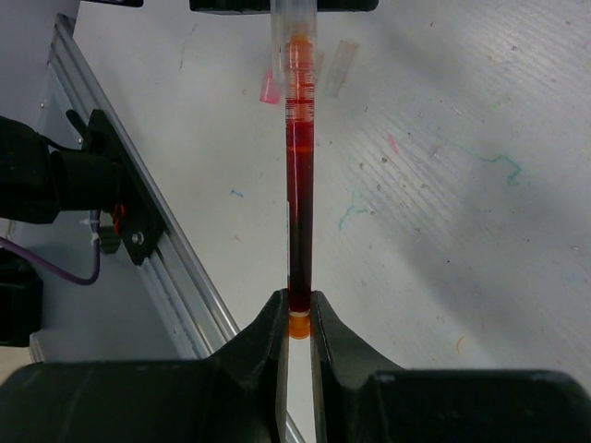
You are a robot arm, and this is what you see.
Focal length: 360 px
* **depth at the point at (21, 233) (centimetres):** 71.3
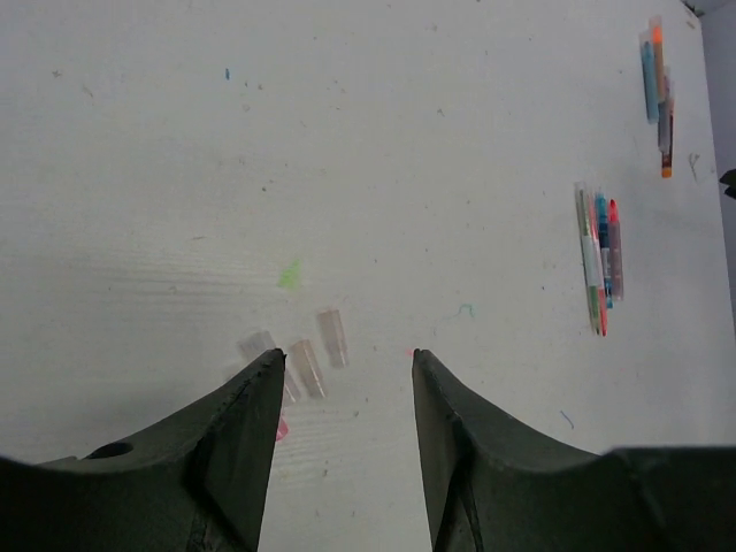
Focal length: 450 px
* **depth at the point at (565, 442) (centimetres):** 37.9
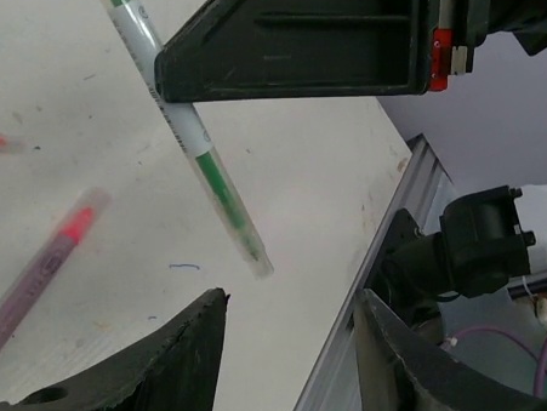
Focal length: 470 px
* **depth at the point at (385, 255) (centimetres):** 49.8
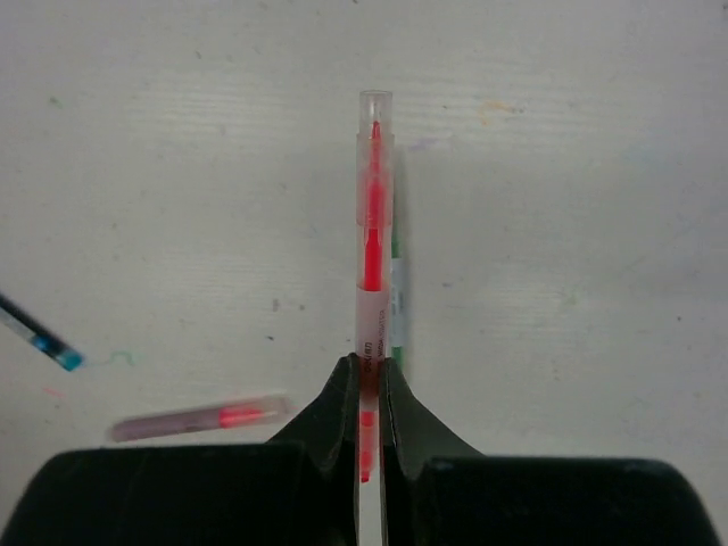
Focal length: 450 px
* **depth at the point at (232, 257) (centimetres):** 24.4
